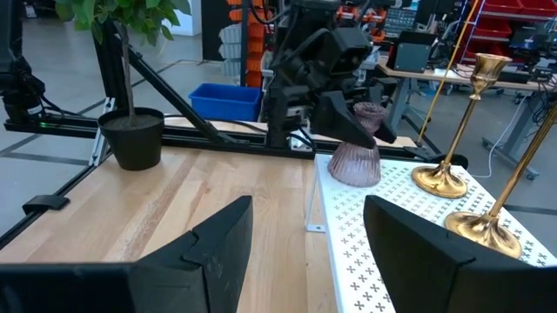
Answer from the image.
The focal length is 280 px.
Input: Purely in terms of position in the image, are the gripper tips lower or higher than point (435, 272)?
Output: In the image, the gripper tips appear higher than point (435, 272).
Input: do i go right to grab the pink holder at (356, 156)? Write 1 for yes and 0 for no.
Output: 1
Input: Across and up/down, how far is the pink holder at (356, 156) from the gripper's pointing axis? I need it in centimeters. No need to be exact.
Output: In gripper coordinates, pointing the fingers straight at the pink holder at (356, 156) calls for a shift of 8 cm to the right and 6 cm down.
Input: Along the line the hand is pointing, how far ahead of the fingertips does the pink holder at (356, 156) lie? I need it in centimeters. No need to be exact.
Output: Measured along the approach axis, the fingertips are short of the pink holder at (356, 156) by 22 cm.
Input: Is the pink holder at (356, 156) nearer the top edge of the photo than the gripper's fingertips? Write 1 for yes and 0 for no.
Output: 1.
